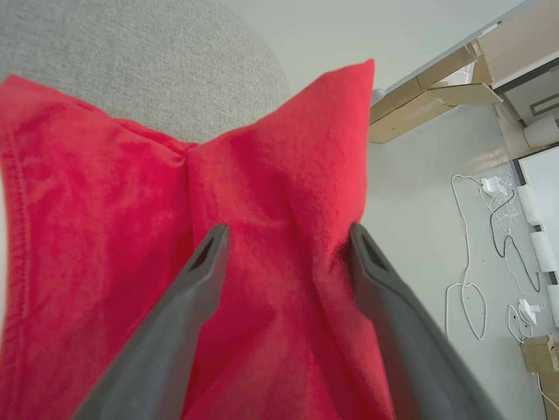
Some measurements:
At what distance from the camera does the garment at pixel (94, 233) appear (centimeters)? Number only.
11.1
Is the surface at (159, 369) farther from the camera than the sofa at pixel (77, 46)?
no
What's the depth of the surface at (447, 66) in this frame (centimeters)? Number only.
72.5
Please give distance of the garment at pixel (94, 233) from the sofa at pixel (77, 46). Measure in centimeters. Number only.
10.5
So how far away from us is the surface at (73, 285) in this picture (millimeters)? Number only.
103
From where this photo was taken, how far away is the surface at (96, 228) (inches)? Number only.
4.4
